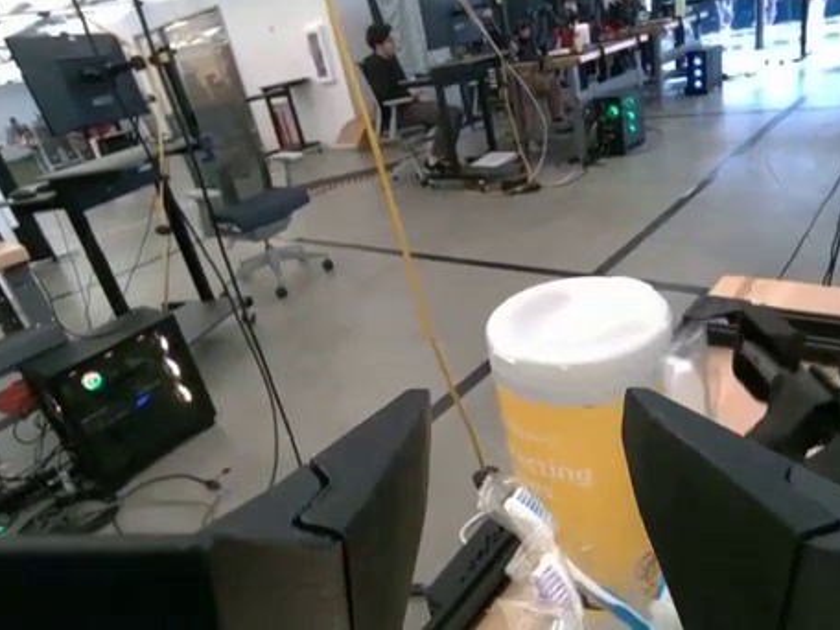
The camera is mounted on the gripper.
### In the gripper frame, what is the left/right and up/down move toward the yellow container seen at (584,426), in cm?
Go 5.0 centimetres right and 11.2 centimetres down.

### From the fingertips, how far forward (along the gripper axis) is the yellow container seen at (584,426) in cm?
About 17.6 centimetres along the axis.

